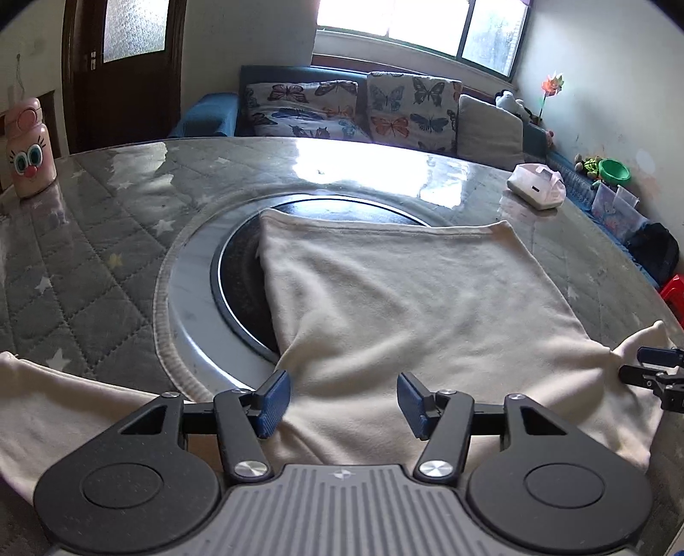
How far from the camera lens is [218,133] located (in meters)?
0.951

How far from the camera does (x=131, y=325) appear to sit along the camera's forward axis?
183mm

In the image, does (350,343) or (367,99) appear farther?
(367,99)

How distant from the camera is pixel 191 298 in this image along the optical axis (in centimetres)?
21.3

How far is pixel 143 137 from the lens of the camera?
5.216ft

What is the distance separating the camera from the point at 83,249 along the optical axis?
8.79 inches

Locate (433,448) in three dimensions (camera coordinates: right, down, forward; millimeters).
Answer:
(22, 35, 69)

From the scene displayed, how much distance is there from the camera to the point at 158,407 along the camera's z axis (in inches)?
3.21

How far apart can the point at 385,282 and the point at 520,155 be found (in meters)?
2.264

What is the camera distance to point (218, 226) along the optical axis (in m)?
0.280

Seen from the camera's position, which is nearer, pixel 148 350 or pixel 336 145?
pixel 148 350

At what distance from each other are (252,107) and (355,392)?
168.1 centimetres

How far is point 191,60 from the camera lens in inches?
50.14

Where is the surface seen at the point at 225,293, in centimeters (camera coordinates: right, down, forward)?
(-8.8, -0.6, 22.4)

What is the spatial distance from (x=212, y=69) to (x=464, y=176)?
171.1 centimetres

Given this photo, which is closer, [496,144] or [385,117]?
[385,117]

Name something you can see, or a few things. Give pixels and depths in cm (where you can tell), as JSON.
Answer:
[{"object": "pink cartoon bottle", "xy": [31, 149]}, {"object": "black inset disc", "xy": [240, 273], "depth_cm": 24.1}]

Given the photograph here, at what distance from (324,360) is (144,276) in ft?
0.524
